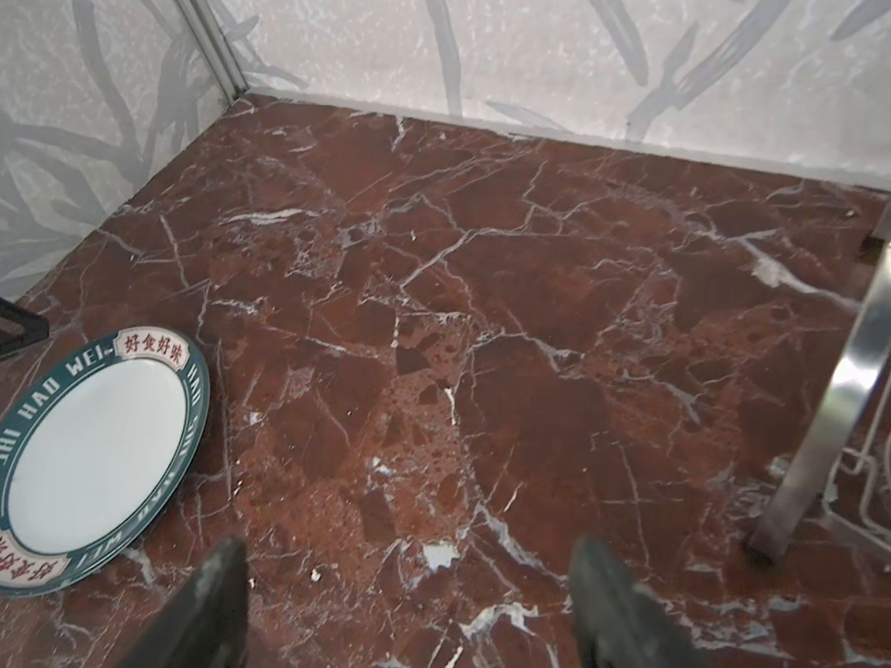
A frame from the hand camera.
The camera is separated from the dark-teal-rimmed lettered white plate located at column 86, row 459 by 41.5 cm.
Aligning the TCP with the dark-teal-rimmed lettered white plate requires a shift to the left.
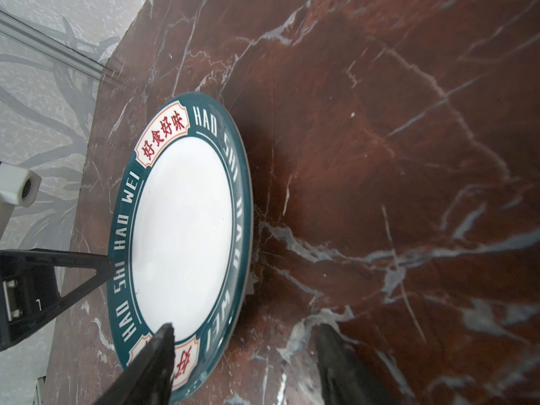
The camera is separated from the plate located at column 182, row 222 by 17.7 cm.
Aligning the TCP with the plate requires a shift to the left.
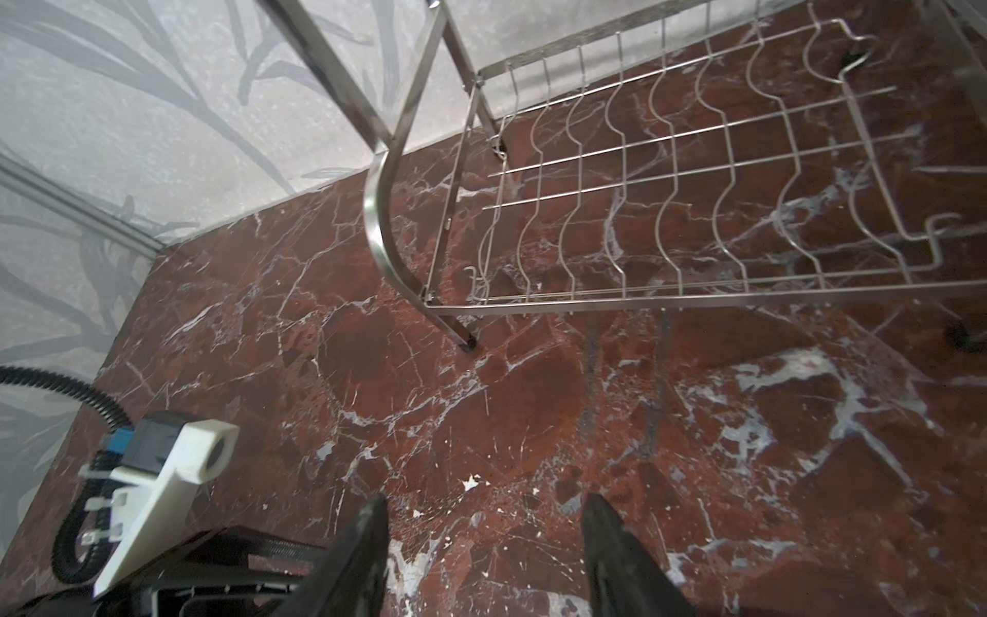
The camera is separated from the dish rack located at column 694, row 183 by 29.8 cm.
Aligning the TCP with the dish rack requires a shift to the right.
